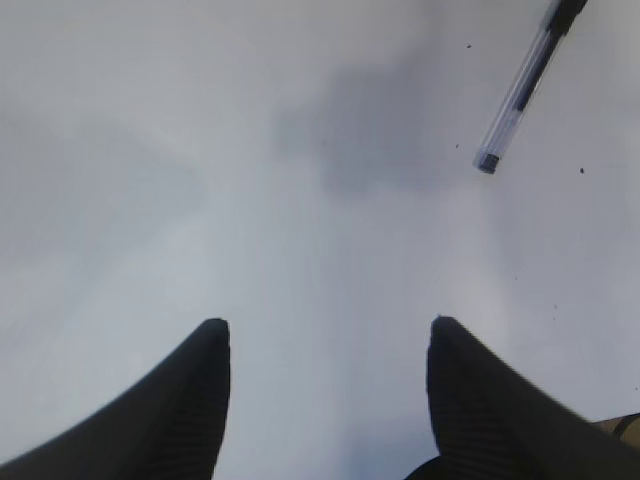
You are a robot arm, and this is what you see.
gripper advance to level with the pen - 18.5 cm
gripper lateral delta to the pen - Right: 12.0 cm
